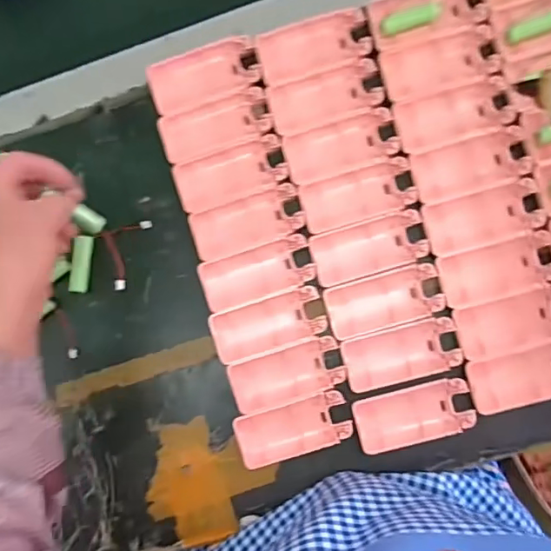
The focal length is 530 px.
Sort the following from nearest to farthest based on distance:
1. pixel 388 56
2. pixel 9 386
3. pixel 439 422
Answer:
pixel 9 386 < pixel 439 422 < pixel 388 56

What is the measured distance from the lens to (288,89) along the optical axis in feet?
1.568

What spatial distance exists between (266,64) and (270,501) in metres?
0.377

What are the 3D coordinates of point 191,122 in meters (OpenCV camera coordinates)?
(-0.074, -0.132, 0.486)

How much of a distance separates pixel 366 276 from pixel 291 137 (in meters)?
0.135

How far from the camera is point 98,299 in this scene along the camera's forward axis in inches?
18.90

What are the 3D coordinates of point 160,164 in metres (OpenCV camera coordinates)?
(-0.104, -0.098, 0.496)

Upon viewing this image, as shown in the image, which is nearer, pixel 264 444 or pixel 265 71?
pixel 264 444

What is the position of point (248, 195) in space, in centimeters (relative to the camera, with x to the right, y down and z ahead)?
(-2.4, -6.9, 47.5)

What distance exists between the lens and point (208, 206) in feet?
1.553

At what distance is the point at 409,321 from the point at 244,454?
177mm

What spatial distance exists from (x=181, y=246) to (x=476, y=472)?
34.5 centimetres

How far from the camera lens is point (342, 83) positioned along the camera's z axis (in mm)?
482

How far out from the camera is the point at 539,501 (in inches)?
22.37

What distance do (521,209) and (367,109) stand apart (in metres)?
0.154

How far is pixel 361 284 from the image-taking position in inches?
18.22

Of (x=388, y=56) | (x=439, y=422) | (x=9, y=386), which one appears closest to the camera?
(x=9, y=386)

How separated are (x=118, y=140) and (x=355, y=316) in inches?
10.58

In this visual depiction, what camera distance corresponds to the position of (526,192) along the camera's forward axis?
451mm

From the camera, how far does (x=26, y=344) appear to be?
34.2cm

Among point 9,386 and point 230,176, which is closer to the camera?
point 9,386

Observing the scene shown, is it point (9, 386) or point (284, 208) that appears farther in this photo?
point (284, 208)

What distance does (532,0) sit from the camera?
47.1cm
